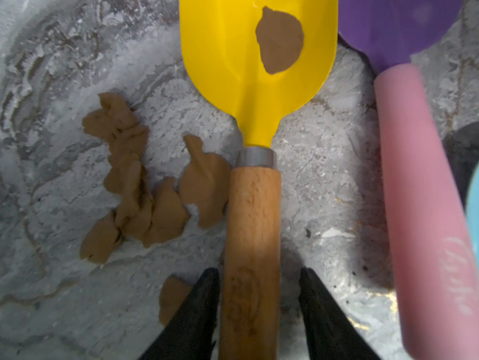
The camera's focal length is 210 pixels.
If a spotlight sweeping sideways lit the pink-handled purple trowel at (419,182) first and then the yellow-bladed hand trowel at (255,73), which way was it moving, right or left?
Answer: left
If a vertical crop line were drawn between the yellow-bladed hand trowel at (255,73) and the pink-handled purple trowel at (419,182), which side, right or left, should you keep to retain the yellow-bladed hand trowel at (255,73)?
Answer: left
